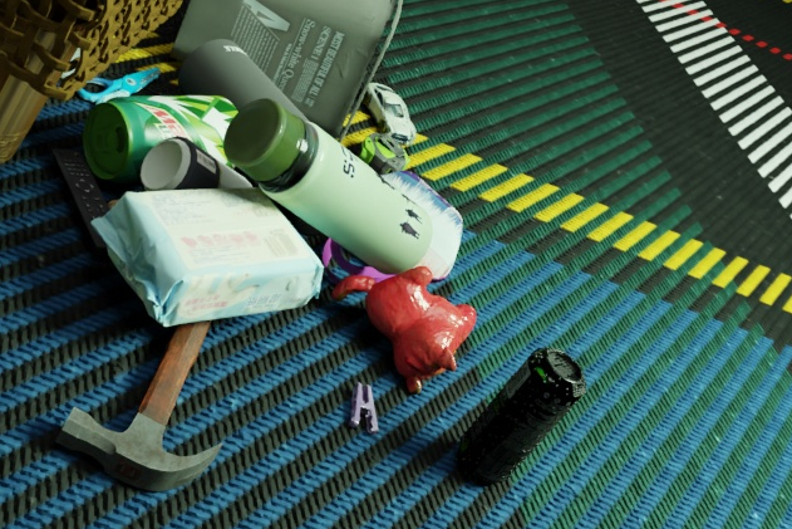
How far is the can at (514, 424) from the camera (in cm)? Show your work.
Opposite edges: (573, 358), (465, 476)
Real size across the view: about 13.6 cm
Size in the image = sqrt((573 - 465)^2 + (476 - 358)^2) = 160 px
Focal length: about 1150 px
Distance = focal length * real size / size in the image = 1150 * 13.6 / 160 = 97.8 cm
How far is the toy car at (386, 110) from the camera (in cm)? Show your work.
Opposite edges: (369, 82), (409, 145)
Real size across the view: about 9.4 cm
Size in the image = sqrt((409 - 369)^2 + (145 - 82)^2) = 75 px
Distance = focal length * real size / size in the image = 1150 * 9.4 / 75 = 144.1 cm
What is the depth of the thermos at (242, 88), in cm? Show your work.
Opposite edges: (179, 68), (321, 237)
Real size across the view: about 22.9 cm
Size in the image = sqrt((321 - 179)^2 + (237 - 68)^2) = 221 px
Distance = focal length * real size / size in the image = 1150 * 22.9 / 221 = 119.2 cm
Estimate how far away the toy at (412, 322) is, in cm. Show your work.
Opposite edges: (352, 274), (435, 375)
Real size across the view: about 12.1 cm
Size in the image = sqrt((435 - 352)^2 + (375 - 274)^2) = 131 px
Distance = focal length * real size / size in the image = 1150 * 12.1 / 131 = 106.2 cm
